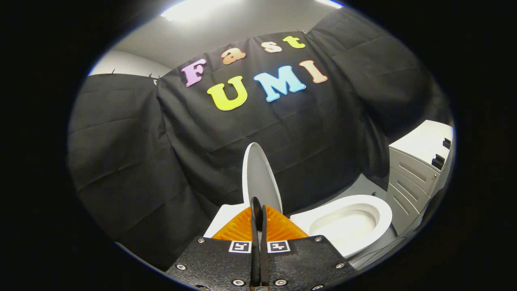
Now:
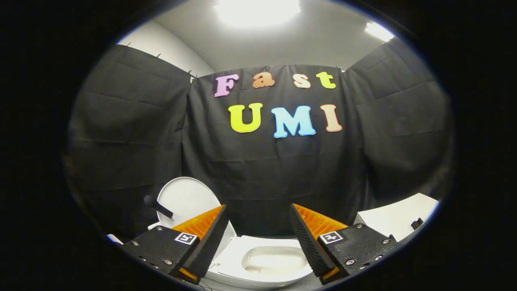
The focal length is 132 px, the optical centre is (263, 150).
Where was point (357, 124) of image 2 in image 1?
[339, 72]
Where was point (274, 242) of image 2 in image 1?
[331, 204]
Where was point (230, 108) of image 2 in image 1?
[209, 91]
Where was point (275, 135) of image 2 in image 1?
[268, 99]
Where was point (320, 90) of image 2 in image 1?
[293, 51]
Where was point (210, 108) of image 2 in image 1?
[187, 99]
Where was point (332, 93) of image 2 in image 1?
[304, 51]
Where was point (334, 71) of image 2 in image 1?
[298, 34]
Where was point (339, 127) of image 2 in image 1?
[324, 78]
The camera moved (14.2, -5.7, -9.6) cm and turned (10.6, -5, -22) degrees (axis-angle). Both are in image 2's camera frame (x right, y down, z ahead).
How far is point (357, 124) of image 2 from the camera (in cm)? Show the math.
In image 1: (339, 72)
Lens distortion: too large to triangulate
Depth by eye ≈ 100.1 cm
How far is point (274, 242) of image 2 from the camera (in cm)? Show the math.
In image 1: (331, 204)
Lens distortion: too large to triangulate
Depth by eye ≈ 48.8 cm
